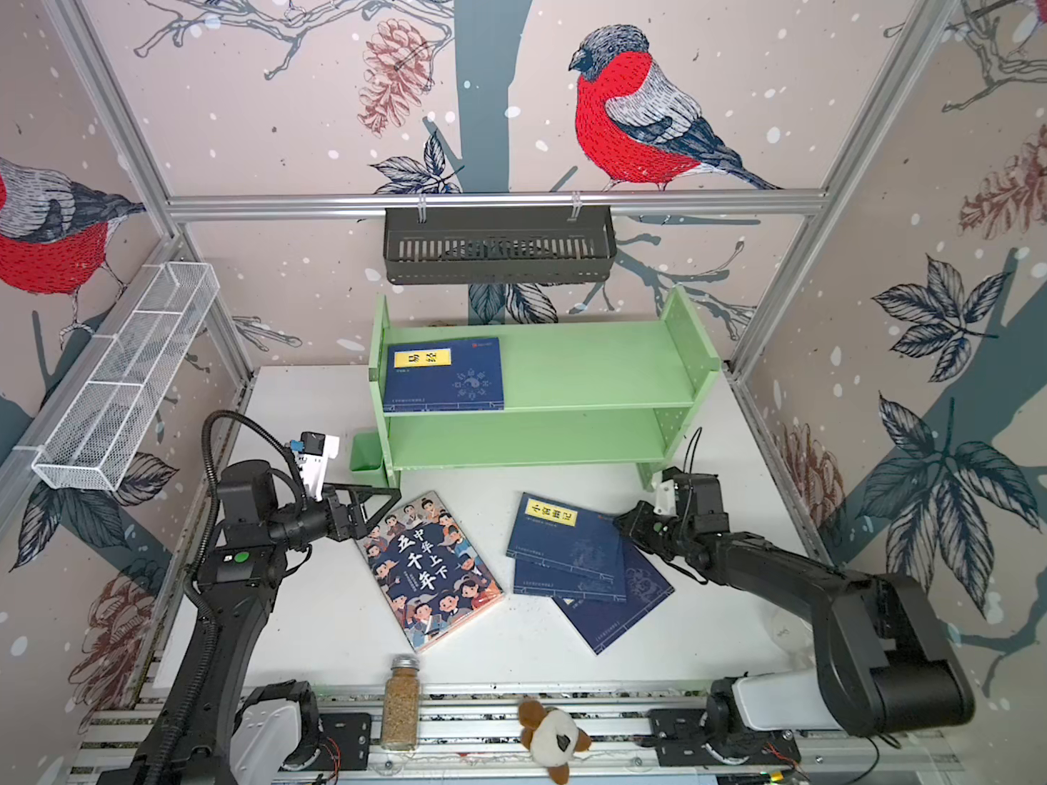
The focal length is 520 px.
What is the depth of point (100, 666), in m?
0.791
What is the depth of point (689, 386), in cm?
82.7
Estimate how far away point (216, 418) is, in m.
0.632
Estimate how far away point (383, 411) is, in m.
0.787
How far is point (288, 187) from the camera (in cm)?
93.4
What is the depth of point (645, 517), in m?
0.836
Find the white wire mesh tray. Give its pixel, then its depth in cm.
(124, 399), 76.3 cm
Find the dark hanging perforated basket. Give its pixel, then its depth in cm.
(450, 244), 107.7 cm
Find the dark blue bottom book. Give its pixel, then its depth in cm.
(600, 622), 84.5 cm
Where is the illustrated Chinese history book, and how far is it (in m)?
(436, 583), 0.870 m
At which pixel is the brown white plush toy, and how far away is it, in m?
(545, 731), 0.725 m
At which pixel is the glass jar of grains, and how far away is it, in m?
(402, 698), 0.740 m
